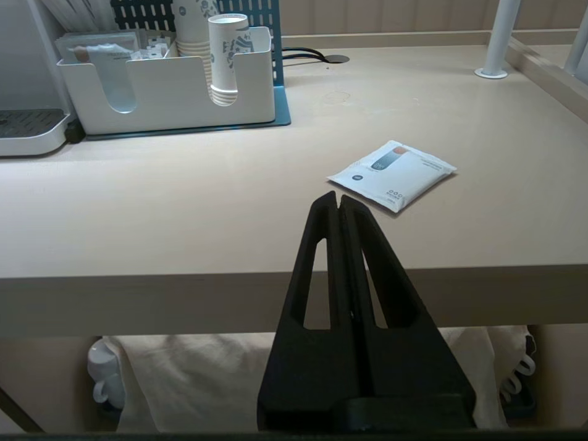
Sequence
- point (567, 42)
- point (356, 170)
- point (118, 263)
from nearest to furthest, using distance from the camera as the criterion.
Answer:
1. point (118, 263)
2. point (356, 170)
3. point (567, 42)

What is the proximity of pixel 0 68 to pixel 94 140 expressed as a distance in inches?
6.28

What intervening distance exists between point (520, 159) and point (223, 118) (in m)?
0.402

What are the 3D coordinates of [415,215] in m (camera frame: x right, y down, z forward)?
(0.127, -0.005, 0.421)

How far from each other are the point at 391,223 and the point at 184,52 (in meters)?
0.391

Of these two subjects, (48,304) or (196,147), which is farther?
(196,147)

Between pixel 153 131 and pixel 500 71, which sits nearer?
pixel 153 131

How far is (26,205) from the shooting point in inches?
18.35

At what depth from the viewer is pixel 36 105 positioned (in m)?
0.609

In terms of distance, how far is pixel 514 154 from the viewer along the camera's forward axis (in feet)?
1.677

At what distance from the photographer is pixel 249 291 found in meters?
0.384

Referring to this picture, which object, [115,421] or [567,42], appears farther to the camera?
[567,42]

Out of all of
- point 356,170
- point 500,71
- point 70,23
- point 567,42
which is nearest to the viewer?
point 356,170

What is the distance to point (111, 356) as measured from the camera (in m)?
0.678

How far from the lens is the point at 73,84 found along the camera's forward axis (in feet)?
1.779

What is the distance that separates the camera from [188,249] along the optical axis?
15.58 inches

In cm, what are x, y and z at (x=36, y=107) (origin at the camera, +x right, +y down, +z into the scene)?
(-38.4, -16.8, 61.0)

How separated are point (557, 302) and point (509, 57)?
1.913 ft

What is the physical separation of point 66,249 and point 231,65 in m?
0.311

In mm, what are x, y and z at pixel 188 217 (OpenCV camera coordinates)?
(-114, -3, 435)

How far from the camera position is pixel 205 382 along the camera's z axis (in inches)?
27.32

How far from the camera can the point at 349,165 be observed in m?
0.503

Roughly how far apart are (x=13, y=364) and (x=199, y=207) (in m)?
0.354
